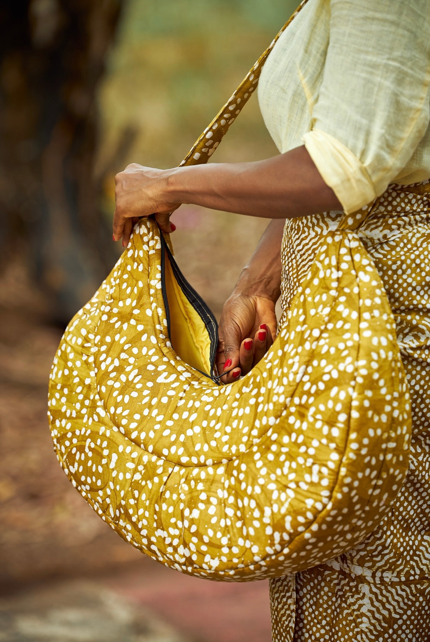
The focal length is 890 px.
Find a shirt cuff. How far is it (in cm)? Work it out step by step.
Position in the image: (340, 170)
Edges: (310, 131), (366, 204)
Span in pixels = sqrt((366 - 310)^2 + (204 - 131)^2) = 92 px
Real span: about 10.5 cm
Depth = focal length * real span / span in pixels = 890 * 10.5 / 92 = 101.6 cm
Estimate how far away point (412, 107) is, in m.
1.02
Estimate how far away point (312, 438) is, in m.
1.04
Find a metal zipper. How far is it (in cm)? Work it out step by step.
Position in the image: (193, 301)
Edges: (158, 228), (220, 385)
Span in pixels = sqrt((220 - 158)^2 + (385 - 228)^2) = 169 px
Real span: about 26.1 cm
Depth = focal length * real span / span in pixels = 890 * 26.1 / 169 = 137.4 cm
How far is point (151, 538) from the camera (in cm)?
115.9
